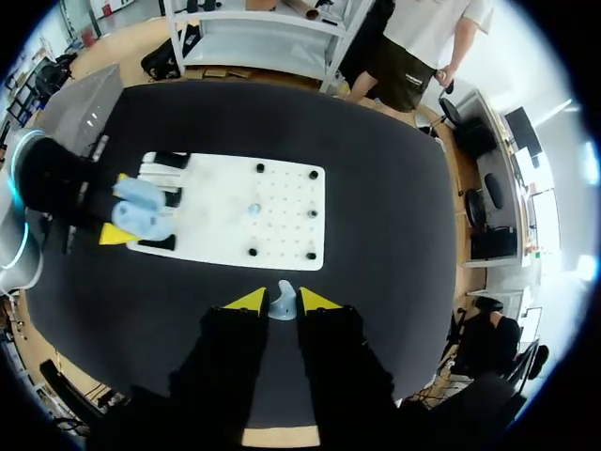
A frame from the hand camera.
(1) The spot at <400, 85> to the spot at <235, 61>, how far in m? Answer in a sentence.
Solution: The Euclidean distance from the spot at <400, 85> to the spot at <235, 61> measures 1.096 meters.
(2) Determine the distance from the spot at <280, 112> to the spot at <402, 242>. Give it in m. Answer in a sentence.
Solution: As the crow flies, the spot at <280, 112> to the spot at <402, 242> is 0.323 meters.
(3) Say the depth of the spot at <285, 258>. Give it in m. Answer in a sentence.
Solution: The camera is separated from the spot at <285, 258> by 0.269 meters.
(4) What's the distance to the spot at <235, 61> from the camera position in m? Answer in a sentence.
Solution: The spot at <235, 61> lies at roughly 1.042 meters from the camera.
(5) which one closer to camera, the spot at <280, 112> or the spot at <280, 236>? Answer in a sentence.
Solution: In the depth comparison of the spot at <280, 112> and the spot at <280, 236>, the closer one is the spot at <280, 236>.
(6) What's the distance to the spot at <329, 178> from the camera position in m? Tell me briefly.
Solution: The depth of the spot at <329, 178> is 0.311 meters.
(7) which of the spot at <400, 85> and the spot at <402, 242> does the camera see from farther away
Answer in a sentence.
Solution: Between the spot at <400, 85> and the spot at <402, 242>, the one lying at greater depth is the spot at <400, 85>.
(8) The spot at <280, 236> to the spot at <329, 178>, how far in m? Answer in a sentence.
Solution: The distance separating the spot at <280, 236> and the spot at <329, 178> is roughly 0.123 meters.
